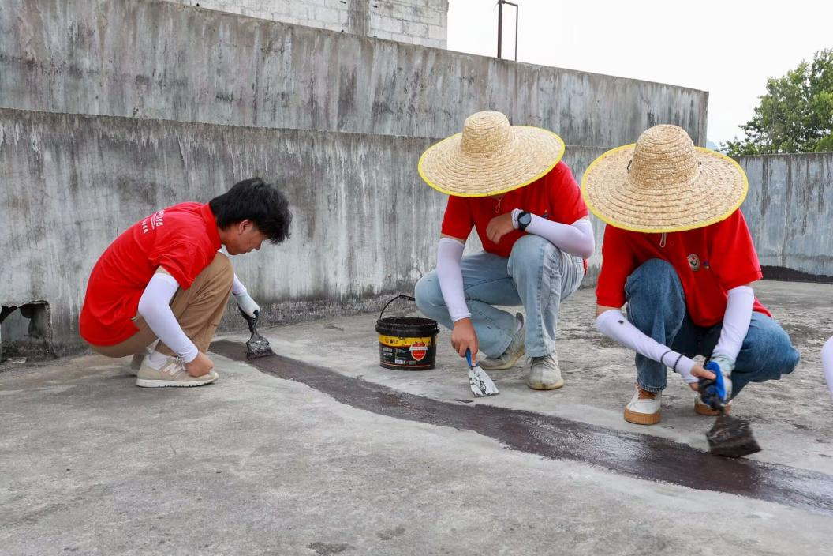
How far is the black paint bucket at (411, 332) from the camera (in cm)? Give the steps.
Opposite edges: (405, 294), (405, 370)
Real span ≈ 34.2 cm
Span in pixels = 370 - 294 = 76 px
Focal length ≈ 750 px
Distance from the camera = focal length · real span / span in pixels = 750 · 34.2 / 76 = 337.5 cm
